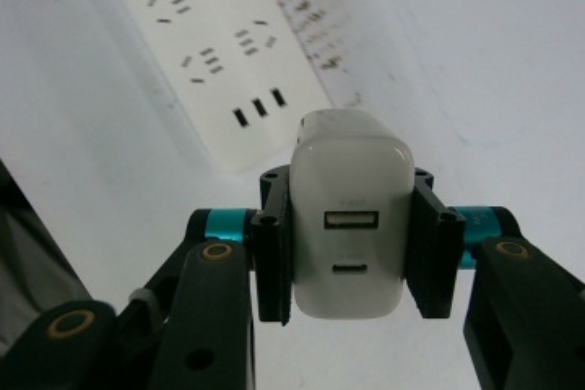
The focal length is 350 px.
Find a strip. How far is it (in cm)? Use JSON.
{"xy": [233, 73], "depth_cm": 22.9}
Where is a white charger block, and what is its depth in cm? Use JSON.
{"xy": [351, 213], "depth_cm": 9.4}
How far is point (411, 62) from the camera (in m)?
0.268
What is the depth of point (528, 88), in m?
0.279
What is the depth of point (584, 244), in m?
0.296
